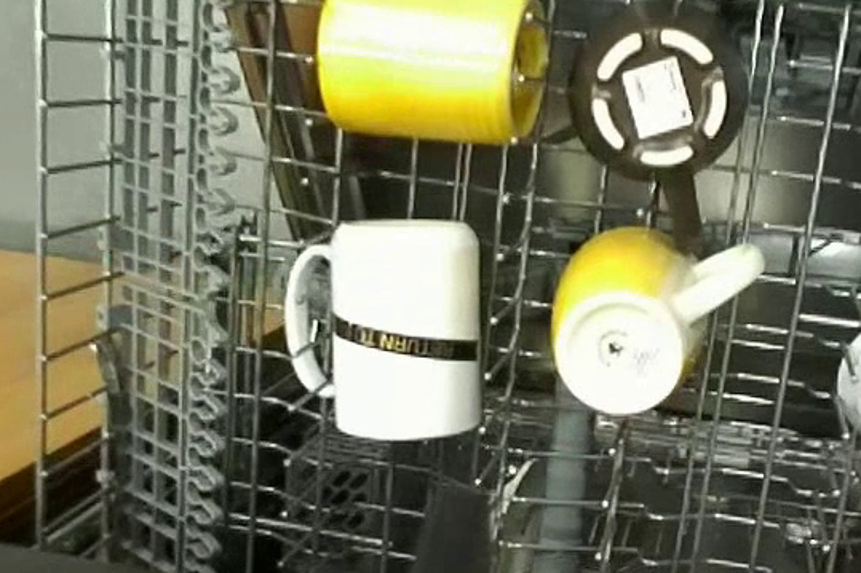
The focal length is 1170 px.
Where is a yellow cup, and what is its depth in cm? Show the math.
Location: (430, 47)
Edges: (319, 24), (547, 45)
Span in the image = sqrt((547 - 319)^2 + (45 - 24)^2) = 229 px
True span: about 11.7 cm
Distance from the camera = focal length * true span / span in the image = 1170 * 11.7 / 229 = 59.8 cm
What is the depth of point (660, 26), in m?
0.551
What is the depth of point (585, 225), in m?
0.687
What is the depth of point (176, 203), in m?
0.615
